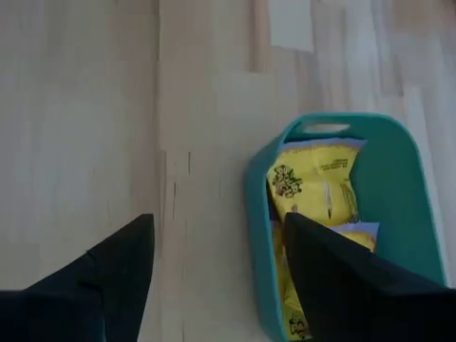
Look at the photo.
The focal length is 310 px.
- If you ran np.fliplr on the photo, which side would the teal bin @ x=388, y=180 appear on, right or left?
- left
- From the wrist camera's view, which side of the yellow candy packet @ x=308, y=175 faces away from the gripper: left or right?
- right
